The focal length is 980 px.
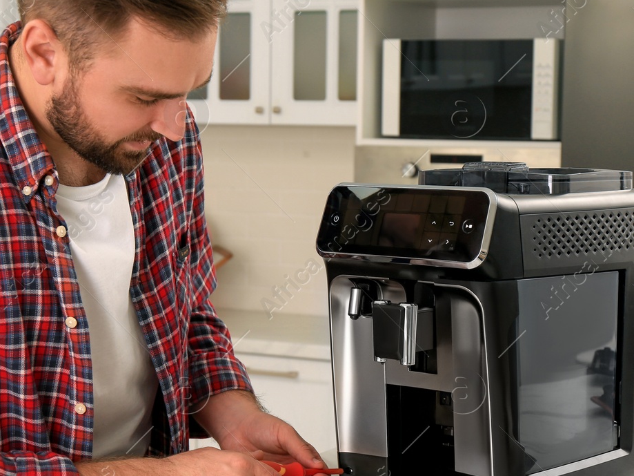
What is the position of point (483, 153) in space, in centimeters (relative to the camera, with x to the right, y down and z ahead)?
(49, -25, 286)

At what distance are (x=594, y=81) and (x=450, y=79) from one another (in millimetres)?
410

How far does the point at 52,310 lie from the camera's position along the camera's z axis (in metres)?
1.16

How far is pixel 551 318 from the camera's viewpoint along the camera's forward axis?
3.64 ft

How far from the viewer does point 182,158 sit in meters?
1.43

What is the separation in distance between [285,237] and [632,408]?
237cm

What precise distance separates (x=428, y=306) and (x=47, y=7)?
1.83ft

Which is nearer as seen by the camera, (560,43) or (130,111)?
(130,111)

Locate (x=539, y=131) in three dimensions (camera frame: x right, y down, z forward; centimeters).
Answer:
(61, -29, 270)

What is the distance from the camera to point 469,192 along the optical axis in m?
1.06

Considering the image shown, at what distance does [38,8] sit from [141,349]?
46cm

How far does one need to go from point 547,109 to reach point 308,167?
1002 mm

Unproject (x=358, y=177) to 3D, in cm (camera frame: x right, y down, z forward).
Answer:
(14, -20, 326)

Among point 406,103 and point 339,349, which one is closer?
point 339,349

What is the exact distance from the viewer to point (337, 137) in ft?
11.0

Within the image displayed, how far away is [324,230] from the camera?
1.18m

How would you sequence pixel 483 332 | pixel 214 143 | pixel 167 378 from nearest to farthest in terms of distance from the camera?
pixel 483 332
pixel 167 378
pixel 214 143

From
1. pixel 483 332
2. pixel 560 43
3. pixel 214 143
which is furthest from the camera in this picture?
pixel 214 143

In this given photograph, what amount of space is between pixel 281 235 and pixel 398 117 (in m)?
0.80

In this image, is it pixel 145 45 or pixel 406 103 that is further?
pixel 406 103

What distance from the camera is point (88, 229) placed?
1262 millimetres

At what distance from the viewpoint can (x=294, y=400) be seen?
2939 mm

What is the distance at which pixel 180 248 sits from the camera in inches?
56.5
